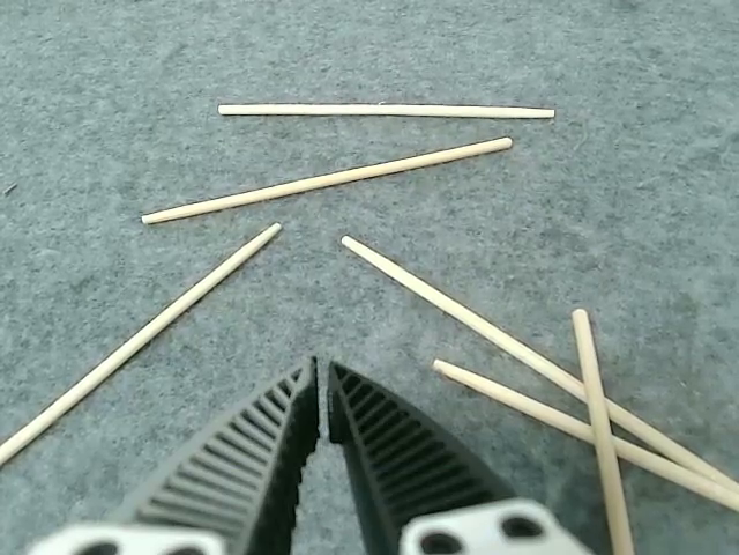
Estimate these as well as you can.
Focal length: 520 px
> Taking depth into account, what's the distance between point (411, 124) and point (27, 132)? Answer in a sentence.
Going straight from point (411, 124) to point (27, 132) covers 164 millimetres.
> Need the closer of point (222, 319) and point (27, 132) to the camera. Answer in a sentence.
Comparing how far point (222, 319) and point (27, 132) are from the camera, the nearer is point (222, 319).
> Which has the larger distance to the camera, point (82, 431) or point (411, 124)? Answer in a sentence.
Looking at point (82, 431) and point (411, 124), the one further back is point (411, 124).
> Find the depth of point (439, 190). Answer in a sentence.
From the viewpoint of this photo, point (439, 190) is 201 millimetres away.
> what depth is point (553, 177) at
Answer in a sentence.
The estimated depth of point (553, 177) from the camera is 203 millimetres.
